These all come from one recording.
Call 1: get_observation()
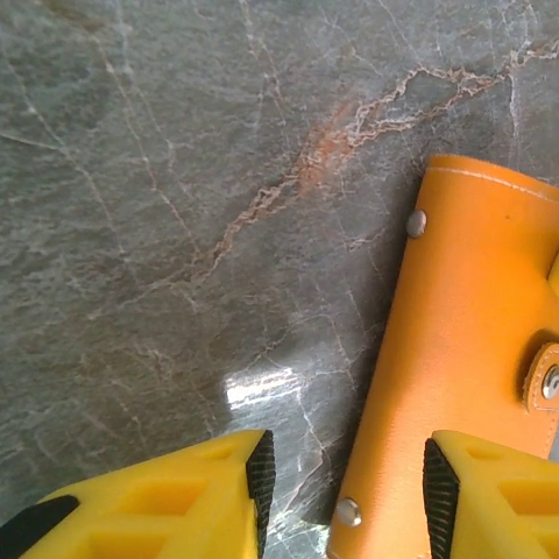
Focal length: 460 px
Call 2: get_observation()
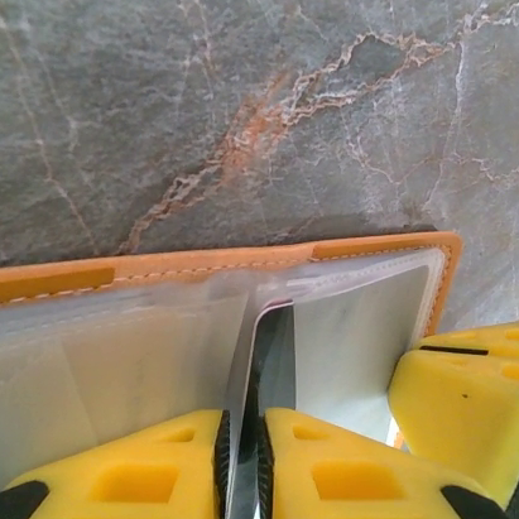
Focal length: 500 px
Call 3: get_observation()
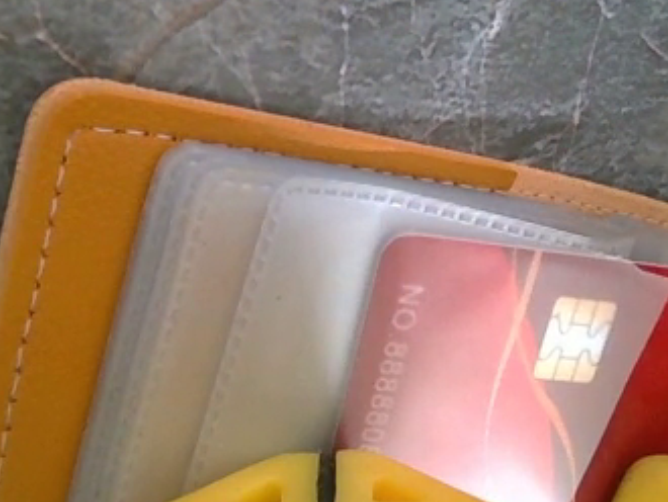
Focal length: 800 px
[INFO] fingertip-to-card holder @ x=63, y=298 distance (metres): 0.041
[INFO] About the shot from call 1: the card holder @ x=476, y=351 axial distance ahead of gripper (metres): 0.026
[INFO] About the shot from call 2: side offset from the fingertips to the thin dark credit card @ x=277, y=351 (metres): 0.006 right
